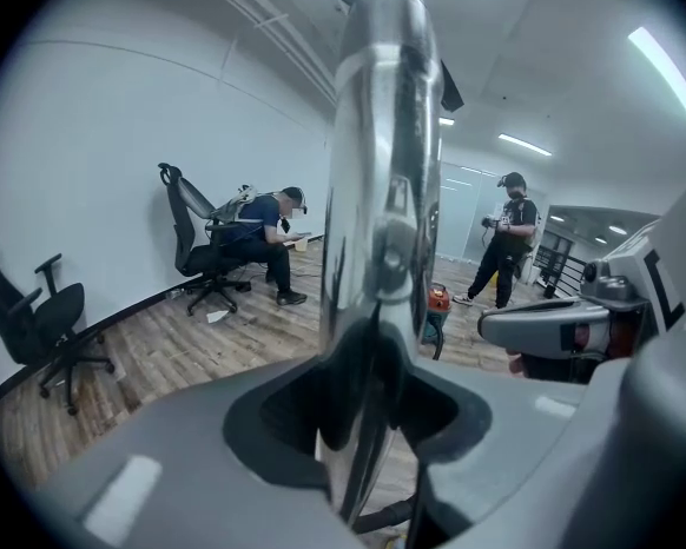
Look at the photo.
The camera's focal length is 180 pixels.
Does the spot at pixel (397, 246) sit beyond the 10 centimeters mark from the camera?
No.
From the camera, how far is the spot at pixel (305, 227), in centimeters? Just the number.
345.1
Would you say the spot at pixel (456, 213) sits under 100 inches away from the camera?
No.
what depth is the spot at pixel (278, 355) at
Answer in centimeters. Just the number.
108.3
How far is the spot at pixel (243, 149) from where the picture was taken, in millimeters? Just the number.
1652
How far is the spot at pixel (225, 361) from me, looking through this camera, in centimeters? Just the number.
95.2
